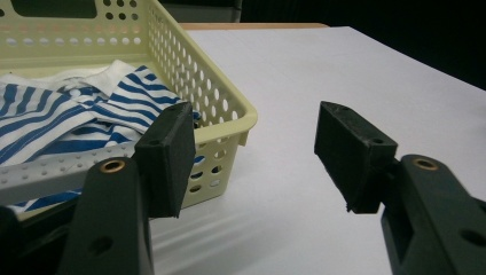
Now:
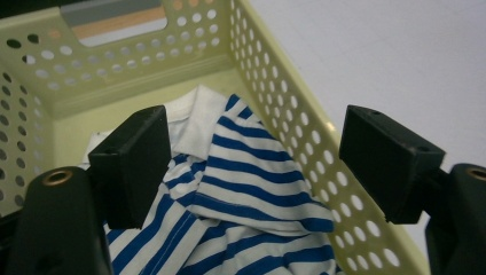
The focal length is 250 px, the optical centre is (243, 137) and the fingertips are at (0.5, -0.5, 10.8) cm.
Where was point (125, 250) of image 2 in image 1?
[12, 124]
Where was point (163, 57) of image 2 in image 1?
[90, 43]
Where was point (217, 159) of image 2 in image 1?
[119, 96]
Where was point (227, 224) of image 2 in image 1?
[116, 126]
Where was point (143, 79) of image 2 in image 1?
[69, 58]
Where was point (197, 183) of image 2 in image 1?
[97, 106]
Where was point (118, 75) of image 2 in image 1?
[45, 48]
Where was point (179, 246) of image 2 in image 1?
[65, 121]
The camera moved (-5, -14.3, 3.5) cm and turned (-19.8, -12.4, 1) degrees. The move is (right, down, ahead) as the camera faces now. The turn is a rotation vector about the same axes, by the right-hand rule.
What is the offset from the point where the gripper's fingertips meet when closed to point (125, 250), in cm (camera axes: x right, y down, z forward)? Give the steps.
Match in image 1: (12, 124)
Lens distortion: small
Without the rotation = (12, 124) rotated by (19.8, 12.4, -1) degrees = (84, 45)
Disparity in y = 45 - 250 = -205 px
Pixels from centre = 45 - 137 = -92 px
Depth = (focal length * move down - pixels from centre * move ahead) / disparity = (250 * (-14.3) - (-92) * 3.5) / (-205) = (-3575 - (-322)) / (-205) = -3253 / (-205) = 15.9 cm
Right of the camera = (x - centre x) * depth / focal length = (125 - 243) * 15.9 / 250 = -7.5 cm
Down from the camera = (y - centre y) * depth / focal length = (250 - 137) * 15.9 / 250 = 7.2 cm
From the fingertips = (right, down, depth) - fingertips = (-7.5, 7.2, 15.9) - (0.5, -0.5, 10.8) = (-8.0, 7.7, 5.1) cm
If I closed now, would that point be between the fingertips? no
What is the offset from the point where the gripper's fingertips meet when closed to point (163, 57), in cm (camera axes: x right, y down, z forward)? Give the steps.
Match in image 1: (90, 43)
Lens distortion: small
Without the rotation = (90, 43) rotated by (19.8, 12.4, -1) degrees = (132, -54)
Disparity in y = -54 - 57 = -111 px
Pixels from centre = -54 - 137 = -191 px
Depth = (focal length * move down - pixels from centre * move ahead) / disparity = (250 * (-14.3) - (-191) * 3.5) / (-111) = (-3575 - (-668.5)) / (-111) = -2906.5 / (-111) = 26.2 cm
Right of the camera = (x - centre x) * depth / focal length = (163 - 243) * 26.2 / 250 = -8.4 cm
Down from the camera = (y - centre y) * depth / focal length = (57 - 137) * 26.2 / 250 = -8.4 cm
From the fingertips = (right, down, depth) - fingertips = (-8.4, -8.4, 26.2) - (0.5, -0.5, 10.8) = (-8.9, -7.9, 15.4) cm
If I closed now, would that point be between the fingertips? no
